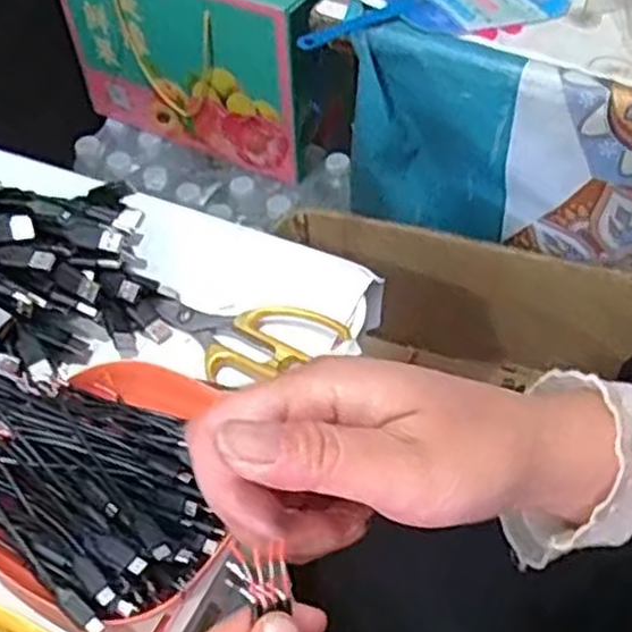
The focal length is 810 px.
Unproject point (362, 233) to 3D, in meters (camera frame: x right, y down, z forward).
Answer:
(0.052, -0.091, 0.894)

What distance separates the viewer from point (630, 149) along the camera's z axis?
672mm

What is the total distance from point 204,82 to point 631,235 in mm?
535

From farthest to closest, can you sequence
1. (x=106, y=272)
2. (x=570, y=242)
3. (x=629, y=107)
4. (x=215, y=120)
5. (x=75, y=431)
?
(x=215, y=120) > (x=570, y=242) > (x=629, y=107) > (x=106, y=272) > (x=75, y=431)

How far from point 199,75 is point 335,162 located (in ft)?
0.651

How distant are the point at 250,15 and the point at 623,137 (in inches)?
16.80

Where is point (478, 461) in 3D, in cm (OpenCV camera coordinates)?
(5.2, 4.7, 25.4)

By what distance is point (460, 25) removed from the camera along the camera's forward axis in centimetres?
69.9

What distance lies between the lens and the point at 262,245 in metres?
0.583

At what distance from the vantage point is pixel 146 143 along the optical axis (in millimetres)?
1093

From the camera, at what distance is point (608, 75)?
0.664 metres

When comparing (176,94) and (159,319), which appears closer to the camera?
(159,319)

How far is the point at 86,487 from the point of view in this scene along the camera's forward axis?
0.415 meters

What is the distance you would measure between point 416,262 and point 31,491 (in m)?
0.541

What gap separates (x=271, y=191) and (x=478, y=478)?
826 mm

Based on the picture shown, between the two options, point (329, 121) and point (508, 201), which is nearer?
point (508, 201)

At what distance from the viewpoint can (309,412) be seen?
25.5 cm

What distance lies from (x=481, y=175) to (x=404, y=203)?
0.103 metres

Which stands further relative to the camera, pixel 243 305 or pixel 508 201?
pixel 508 201

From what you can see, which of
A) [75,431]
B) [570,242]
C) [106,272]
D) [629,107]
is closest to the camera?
[75,431]

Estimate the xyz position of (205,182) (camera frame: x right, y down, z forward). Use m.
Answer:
(-0.138, -0.169, 1.049)

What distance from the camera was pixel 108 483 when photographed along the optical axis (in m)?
0.416

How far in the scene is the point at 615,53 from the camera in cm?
68.6
